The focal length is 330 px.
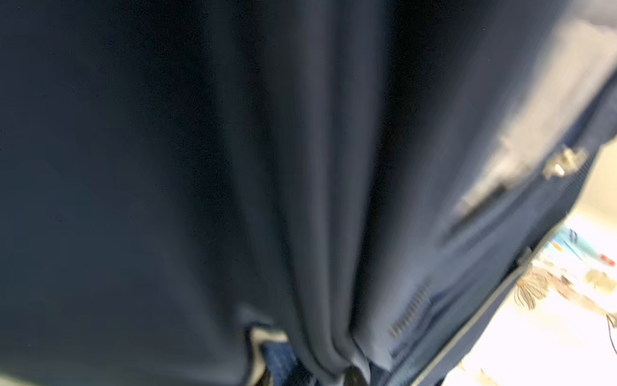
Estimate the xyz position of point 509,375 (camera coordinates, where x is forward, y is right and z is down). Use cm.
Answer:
(72.3, 44.0, 37.4)

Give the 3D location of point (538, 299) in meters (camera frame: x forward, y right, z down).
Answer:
(0.756, 0.522, 0.227)

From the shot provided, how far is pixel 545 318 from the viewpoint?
2.421 feet

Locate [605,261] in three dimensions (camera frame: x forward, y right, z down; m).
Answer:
(0.384, 0.341, 0.074)

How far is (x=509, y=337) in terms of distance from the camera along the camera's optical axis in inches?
29.46

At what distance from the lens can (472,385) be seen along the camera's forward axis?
0.739 meters

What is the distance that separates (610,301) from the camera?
42.7 centimetres

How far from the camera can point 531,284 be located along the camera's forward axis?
0.771 m

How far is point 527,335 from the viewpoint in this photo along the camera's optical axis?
0.738 meters

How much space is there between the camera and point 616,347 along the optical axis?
2.210 ft

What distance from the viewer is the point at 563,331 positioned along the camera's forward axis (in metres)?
0.717

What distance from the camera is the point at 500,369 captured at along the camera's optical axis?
731 mm
